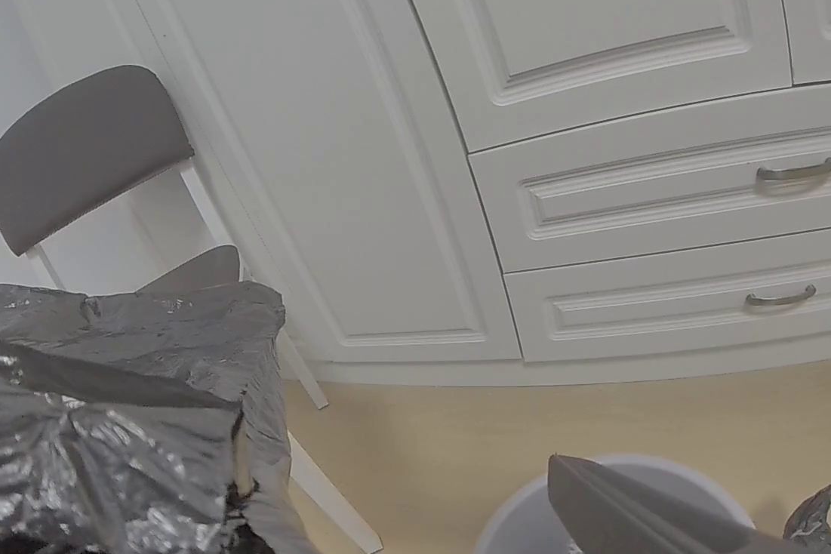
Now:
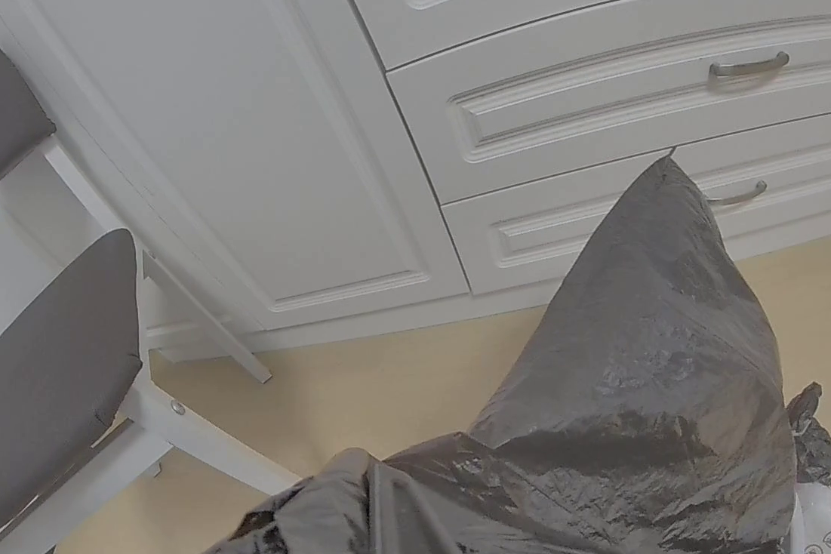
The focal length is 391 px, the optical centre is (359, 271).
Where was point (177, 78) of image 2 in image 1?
[300, 134]
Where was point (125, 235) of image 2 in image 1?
[233, 251]
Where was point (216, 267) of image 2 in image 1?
[302, 296]
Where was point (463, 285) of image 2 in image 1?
[517, 351]
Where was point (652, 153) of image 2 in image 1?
[702, 248]
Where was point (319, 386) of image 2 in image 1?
[370, 421]
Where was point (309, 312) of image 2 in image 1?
[375, 352]
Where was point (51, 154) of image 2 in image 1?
[186, 173]
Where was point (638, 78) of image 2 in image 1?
[690, 178]
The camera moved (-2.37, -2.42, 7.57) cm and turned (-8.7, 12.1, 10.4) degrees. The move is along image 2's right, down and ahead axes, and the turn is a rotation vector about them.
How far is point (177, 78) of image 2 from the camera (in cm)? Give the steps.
Same point in image 1: (300, 134)
Lens distortion: too large to triangulate
Depth by eye ≈ 40.3 cm
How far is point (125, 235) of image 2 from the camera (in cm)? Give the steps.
Same point in image 1: (233, 251)
Lens distortion: too large to triangulate
Depth by eye ≈ 48.2 cm
